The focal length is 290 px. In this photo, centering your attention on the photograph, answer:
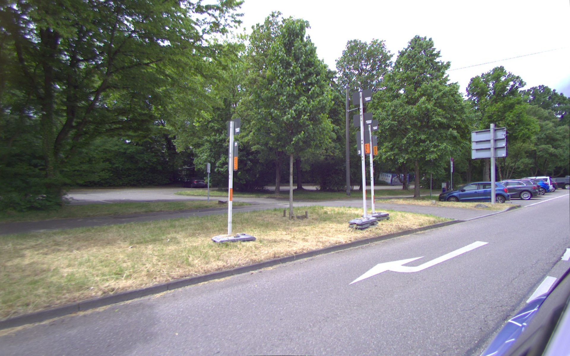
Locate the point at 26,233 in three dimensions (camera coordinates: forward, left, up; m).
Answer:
(6.95, 6.01, -1.33)

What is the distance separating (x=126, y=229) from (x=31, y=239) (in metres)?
1.88

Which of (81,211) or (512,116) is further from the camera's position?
(512,116)

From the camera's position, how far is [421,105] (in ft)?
60.5

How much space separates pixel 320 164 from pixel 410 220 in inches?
822

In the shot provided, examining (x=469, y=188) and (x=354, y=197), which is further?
(x=354, y=197)

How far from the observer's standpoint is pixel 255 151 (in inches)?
928

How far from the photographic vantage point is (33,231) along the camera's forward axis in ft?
23.8

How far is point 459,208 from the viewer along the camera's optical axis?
47.3 feet

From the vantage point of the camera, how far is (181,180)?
43.2 metres

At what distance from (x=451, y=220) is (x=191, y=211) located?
1004 centimetres

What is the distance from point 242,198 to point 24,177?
1160 centimetres

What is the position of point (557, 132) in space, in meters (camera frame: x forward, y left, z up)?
(41.21, -38.57, 5.64)

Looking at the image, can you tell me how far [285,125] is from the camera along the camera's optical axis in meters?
9.50

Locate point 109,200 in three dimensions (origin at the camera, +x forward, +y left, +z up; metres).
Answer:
(17.18, 9.98, -1.46)

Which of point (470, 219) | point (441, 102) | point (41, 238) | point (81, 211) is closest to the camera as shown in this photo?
point (41, 238)

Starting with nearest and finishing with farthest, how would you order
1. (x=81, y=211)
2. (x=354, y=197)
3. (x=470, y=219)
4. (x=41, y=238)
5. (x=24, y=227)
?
(x=41, y=238)
(x=24, y=227)
(x=470, y=219)
(x=81, y=211)
(x=354, y=197)

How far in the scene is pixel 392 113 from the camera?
762 inches

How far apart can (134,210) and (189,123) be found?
60.6 feet

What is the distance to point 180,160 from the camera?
1566 inches

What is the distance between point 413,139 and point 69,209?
19185mm

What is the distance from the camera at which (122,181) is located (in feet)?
119

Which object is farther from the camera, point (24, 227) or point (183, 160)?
point (183, 160)
